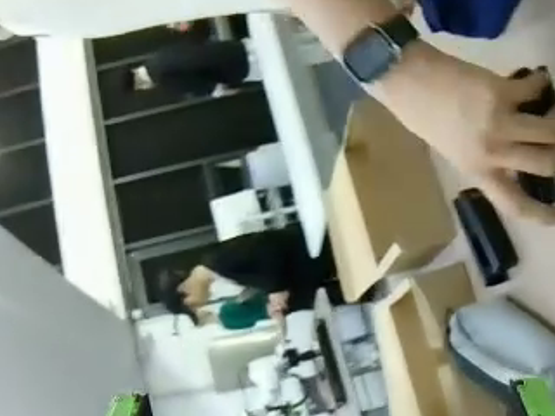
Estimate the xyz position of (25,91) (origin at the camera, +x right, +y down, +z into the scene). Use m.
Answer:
(-2.845, -1.342, 6.718)

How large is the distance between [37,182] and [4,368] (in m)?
3.621

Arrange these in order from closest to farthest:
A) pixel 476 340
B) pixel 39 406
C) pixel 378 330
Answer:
1. pixel 476 340
2. pixel 378 330
3. pixel 39 406

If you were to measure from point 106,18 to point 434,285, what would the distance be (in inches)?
22.74

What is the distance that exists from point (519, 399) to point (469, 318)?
0.620m

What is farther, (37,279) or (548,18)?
(37,279)

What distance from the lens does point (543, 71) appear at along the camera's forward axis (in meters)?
0.435

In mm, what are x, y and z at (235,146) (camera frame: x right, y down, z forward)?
(-473, -686, 7028)

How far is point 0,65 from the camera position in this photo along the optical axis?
22.258ft

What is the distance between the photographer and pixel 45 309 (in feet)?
13.327

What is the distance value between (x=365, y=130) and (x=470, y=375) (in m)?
0.406

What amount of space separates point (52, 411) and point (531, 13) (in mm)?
3822

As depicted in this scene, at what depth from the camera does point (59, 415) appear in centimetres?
376.8

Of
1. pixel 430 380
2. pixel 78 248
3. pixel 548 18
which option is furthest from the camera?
pixel 78 248

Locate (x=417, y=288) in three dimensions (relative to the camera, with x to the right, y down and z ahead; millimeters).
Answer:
(192, 110, 855)

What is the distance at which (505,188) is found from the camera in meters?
0.454

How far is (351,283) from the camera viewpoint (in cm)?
117.4

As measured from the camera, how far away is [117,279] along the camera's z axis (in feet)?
20.186

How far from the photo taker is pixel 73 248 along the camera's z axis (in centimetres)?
623.4

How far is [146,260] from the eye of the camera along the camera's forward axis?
6.635 metres

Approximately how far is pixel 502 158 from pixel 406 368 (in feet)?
2.100

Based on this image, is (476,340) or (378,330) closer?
(476,340)

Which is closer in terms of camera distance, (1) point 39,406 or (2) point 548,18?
(2) point 548,18
